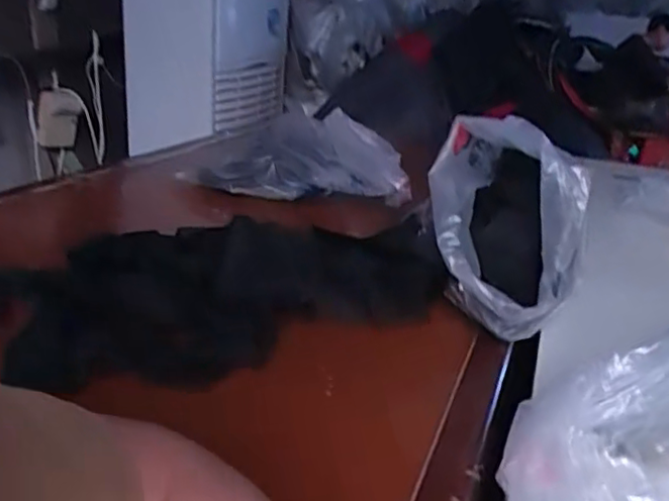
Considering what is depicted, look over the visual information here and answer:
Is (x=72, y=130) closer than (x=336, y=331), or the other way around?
(x=336, y=331)

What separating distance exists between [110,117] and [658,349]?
2.115 metres

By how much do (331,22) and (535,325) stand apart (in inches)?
82.75

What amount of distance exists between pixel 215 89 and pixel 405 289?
6.558 feet

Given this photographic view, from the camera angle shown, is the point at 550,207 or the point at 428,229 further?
the point at 428,229

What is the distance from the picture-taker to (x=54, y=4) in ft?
6.319

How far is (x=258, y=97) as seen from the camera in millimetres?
2346

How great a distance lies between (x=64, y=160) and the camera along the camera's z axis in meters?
2.127

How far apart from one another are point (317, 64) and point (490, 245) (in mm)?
2202

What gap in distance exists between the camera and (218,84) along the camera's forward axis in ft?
7.927

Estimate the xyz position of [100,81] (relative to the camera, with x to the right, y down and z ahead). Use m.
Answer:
(-0.764, -0.553, 2.148)

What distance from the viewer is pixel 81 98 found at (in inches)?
81.32

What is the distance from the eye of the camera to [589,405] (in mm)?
454

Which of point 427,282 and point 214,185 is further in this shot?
point 214,185

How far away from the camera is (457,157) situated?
0.689m

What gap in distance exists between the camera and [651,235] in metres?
1.089

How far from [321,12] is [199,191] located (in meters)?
1.600

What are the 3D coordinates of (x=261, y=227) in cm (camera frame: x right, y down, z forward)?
(-7.4, -2.3, 66.6)

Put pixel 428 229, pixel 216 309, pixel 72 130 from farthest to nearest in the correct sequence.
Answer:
pixel 72 130 → pixel 428 229 → pixel 216 309

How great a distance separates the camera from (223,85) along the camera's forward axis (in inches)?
94.25

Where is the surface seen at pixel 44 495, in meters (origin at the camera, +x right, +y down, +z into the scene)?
(-0.107, 0.091, 0.243)

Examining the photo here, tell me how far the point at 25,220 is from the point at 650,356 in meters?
0.692

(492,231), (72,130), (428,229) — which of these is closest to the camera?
(492,231)
